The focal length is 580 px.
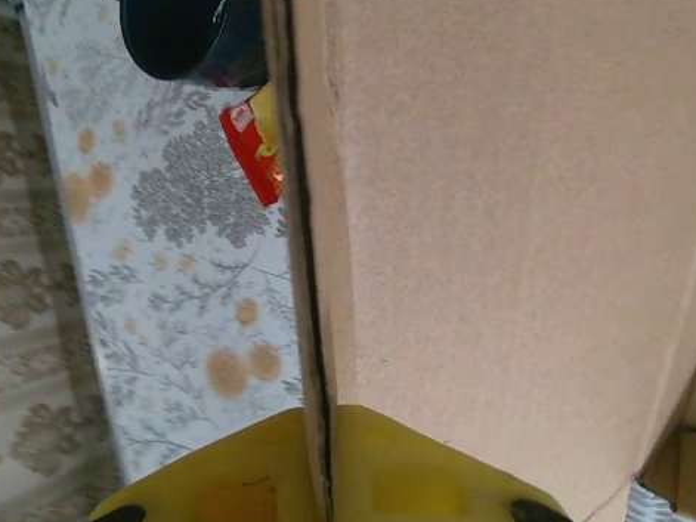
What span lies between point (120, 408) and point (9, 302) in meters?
0.152

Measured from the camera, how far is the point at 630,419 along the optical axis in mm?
269

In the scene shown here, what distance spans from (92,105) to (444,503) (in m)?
0.502

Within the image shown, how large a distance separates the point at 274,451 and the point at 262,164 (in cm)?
31.4

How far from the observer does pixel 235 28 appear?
0.309 meters

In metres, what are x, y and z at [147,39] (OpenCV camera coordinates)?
(-0.126, -0.139, 0.346)

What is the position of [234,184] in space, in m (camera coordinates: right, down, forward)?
(-0.084, -0.057, 0.420)

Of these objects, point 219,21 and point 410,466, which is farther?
point 219,21

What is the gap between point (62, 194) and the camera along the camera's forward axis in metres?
0.518

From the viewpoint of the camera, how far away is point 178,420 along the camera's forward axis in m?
0.479

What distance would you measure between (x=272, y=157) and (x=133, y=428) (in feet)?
0.959

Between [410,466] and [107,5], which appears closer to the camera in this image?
[410,466]

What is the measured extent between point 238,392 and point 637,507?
0.885ft

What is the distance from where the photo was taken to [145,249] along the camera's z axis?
47.3 cm

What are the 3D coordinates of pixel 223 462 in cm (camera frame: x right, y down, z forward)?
(-1.6, 2.6, 7.5)

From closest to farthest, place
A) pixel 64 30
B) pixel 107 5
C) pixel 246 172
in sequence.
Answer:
pixel 246 172 < pixel 107 5 < pixel 64 30

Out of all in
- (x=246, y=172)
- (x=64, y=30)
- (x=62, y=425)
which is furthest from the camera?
(x=62, y=425)

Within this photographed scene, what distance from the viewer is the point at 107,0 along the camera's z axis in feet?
1.510

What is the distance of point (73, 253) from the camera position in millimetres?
521

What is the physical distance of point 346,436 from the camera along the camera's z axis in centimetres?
8.2

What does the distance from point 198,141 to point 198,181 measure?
3.1 cm

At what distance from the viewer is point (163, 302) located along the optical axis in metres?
0.470

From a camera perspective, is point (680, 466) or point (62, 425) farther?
point (62, 425)
